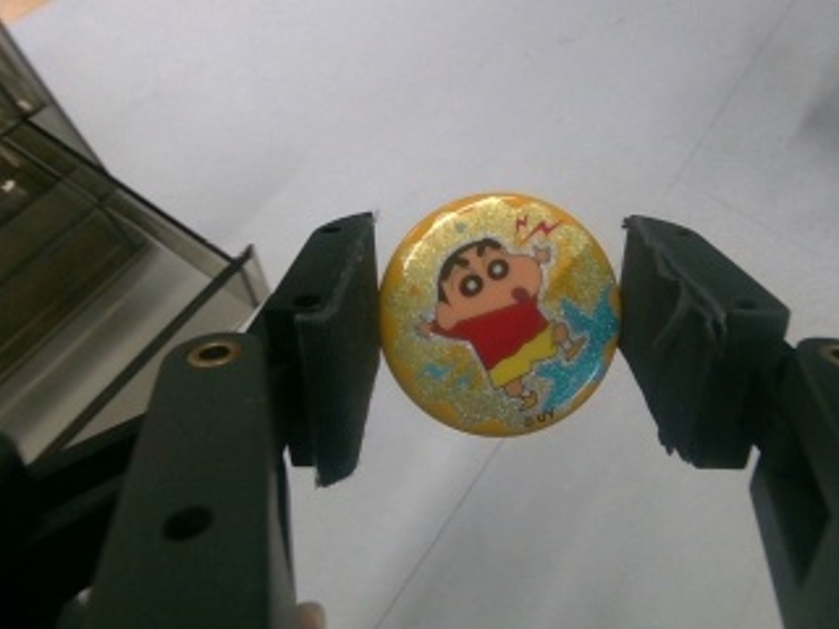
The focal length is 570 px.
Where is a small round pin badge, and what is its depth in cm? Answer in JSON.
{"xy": [496, 286], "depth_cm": 9.3}
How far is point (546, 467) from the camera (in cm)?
19.4
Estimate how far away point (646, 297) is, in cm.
9.4
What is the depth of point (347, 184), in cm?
24.2
